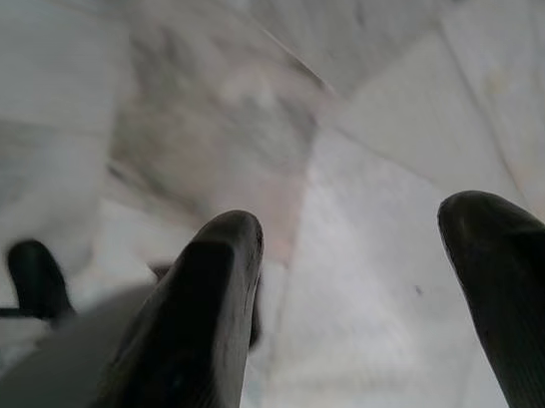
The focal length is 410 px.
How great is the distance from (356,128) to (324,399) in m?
0.444

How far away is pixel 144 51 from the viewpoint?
2.053ft

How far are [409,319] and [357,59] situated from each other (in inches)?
16.70

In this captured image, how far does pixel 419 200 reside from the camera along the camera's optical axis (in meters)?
0.637

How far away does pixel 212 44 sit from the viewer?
2.044 feet

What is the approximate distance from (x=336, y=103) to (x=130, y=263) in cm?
41.3

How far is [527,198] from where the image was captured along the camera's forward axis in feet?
2.096

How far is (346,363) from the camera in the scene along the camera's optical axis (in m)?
0.656

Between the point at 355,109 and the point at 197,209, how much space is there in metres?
0.295

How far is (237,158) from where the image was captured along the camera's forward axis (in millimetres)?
636

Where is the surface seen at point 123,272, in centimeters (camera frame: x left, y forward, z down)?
(23.6, 65.3, 10.9)

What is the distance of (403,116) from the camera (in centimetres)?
62.7

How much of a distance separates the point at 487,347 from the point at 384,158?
1.893ft

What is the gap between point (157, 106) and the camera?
2.067 ft

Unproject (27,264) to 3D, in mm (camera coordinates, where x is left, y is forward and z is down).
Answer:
(376, 638, 93)

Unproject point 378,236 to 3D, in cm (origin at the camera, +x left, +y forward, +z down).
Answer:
(-17.1, 64.2, 5.2)

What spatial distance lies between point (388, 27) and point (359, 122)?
0.152m

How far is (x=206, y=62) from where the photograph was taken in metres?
0.625
